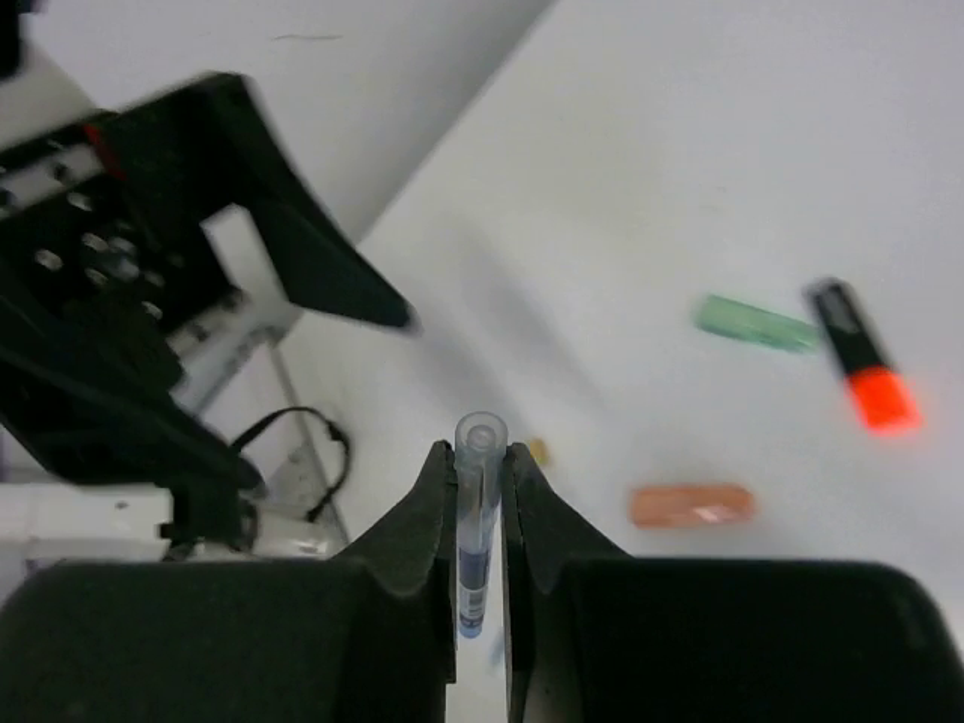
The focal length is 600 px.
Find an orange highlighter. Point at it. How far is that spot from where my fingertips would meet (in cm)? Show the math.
Where the fingertips would meet: at (481, 455), depth ≈ 14.9 cm
Orange highlighter: at (884, 405), depth ≈ 35.3 cm
Forward = object depth − fingertip depth = 35.3 − 14.9 = 20.4 cm
Right of the fingertips ≈ 23.8 cm
Down from the fingertips ≈ 0.1 cm
Straight-line distance = √(forward² + right² + down²) = √(20.4² + 23.8² + 0.1²) = 31.3 cm
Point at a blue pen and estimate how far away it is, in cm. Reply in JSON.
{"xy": [479, 433], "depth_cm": 12.3}
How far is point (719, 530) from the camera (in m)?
0.400
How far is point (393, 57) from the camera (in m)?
0.715
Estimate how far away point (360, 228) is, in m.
0.845
